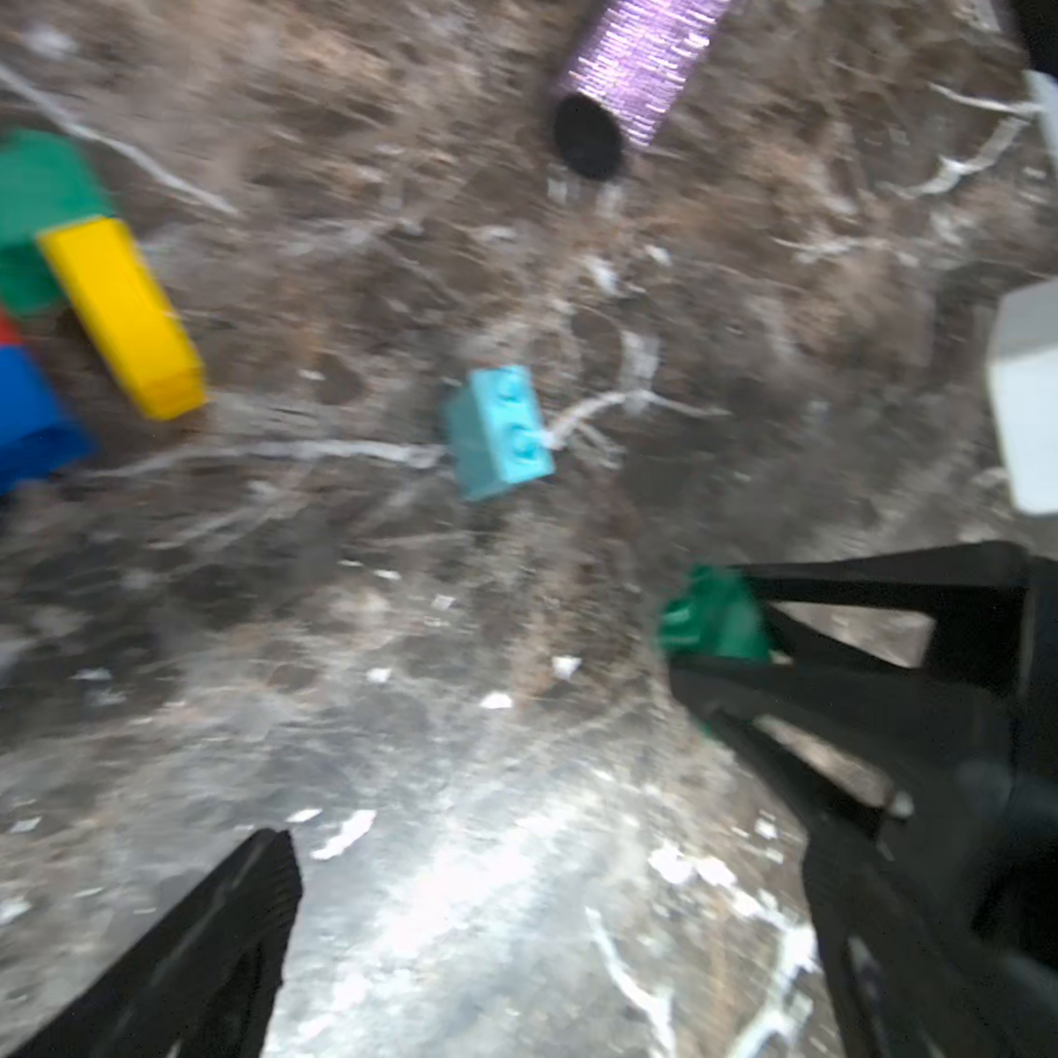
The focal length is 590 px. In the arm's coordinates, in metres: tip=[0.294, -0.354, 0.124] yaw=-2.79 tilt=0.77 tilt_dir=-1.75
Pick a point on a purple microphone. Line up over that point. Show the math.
Purple microphone: at (648, 38)
Going straight down, the gripper lands at: (396, 738)
Gap right in the picture: about 0.073 m
Gap up in the picture: about 0.231 m
Picture right, in the arm's axes = (cos(yaw), sin(yaw)) = (cos(-2.79), sin(-2.79)) = (-0.939, -0.344)
Picture up, in the arm's axes = (-sin(yaw), cos(yaw)) = (0.344, -0.939)
Move = gap right * picture right + gap up * picture up = 0.073 * (-0.939, -0.344) + 0.231 * (0.344, -0.939) = (0.011, -0.242) m
Goal = tip + move = (0.294, -0.354) + (0.011, -0.242) = (0.305, -0.596) m
Distance to move = sqrt(0.011^2 + (-0.242)^2) = 0.242 m
Lined up before the move (within 0.02 m)? 0.242 >= 0.02, so no
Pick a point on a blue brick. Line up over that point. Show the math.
Blue brick: at (495, 435)
Going straight down, the gripper lands at: (396, 738)
Gap right in the picture: about 0.017 m
Gap up in the picture: about 0.083 m
Picture right, in the arm's axes = (cos(yaw), sin(yaw)) = (cos(-2.79), sin(-2.79)) = (-0.939, -0.344)
Picture up, in the arm's axes = (-sin(yaw), cos(yaw)) = (0.344, -0.939)
Move = gap right * picture right + gap up * picture up = 0.017 * (-0.939, -0.344) + 0.083 * (0.344, -0.939) = (0.013, -0.084) m
Goal = tip + move = (0.294, -0.354) + (0.013, -0.084) = (0.307, -0.438) m
Distance to move = sqrt(0.013^2 + (-0.084)^2) = 0.085 m
Lined up before the move (within 0.02 m)? 0.085 >= 0.02, so no
